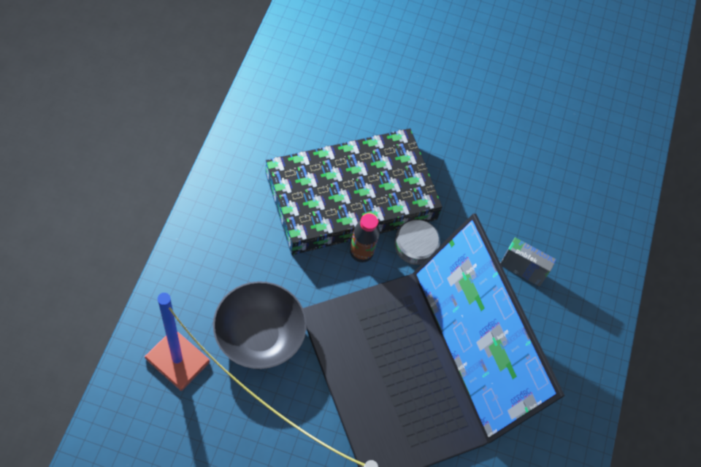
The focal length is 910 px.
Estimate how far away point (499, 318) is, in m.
1.548
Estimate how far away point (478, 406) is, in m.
1.610
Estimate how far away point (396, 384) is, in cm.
163.2
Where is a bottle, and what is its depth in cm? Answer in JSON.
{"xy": [364, 238], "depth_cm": 166.3}
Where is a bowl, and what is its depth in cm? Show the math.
Location: (259, 325)
Opposite edges: (213, 320), (305, 329)
Span in pixels = sqrt((305 - 213)^2 + (329 - 320)^2) = 92 px
Actual span ≈ 16.5 cm
Depth = focal length * actual span / span in pixels = 910 * 16.5 / 92 = 163.2 cm
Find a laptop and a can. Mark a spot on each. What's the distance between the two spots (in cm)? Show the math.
Laptop: pixel (432, 357), depth ≈ 166.0 cm
Can: pixel (416, 241), depth ≈ 173.9 cm
Difference across the image ≈ 21.3 cm
Depth difference = 173.9 - 166.0 = 7.9 cm
Straight-line distance = sqrt(difference across the image^2 + depth difference^2) = sqrt(21.3^2 + 7.9^2) = 22.7 cm
